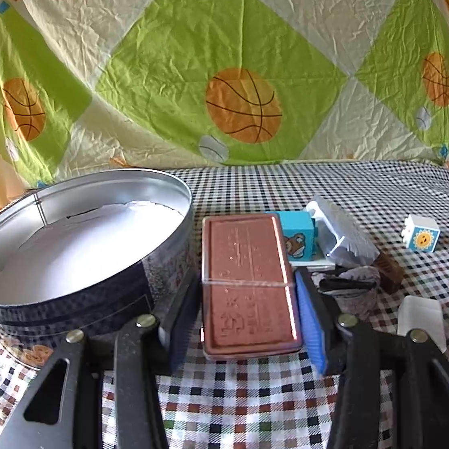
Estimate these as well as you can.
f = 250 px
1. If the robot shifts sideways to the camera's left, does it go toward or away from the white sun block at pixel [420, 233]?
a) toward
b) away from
b) away from
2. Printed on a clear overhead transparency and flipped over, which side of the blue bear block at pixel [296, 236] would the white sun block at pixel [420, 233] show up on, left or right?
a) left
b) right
a) left
